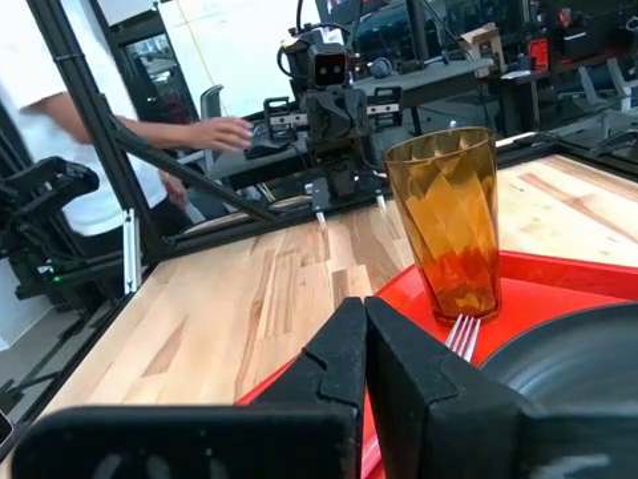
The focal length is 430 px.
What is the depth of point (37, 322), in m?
3.129
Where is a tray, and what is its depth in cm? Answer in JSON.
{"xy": [552, 286], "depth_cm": 39.8}
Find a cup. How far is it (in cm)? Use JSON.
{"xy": [440, 165], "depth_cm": 31.3}
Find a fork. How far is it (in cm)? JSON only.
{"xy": [464, 334], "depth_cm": 34.9}
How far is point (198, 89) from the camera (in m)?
3.327
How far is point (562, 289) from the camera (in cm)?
39.2
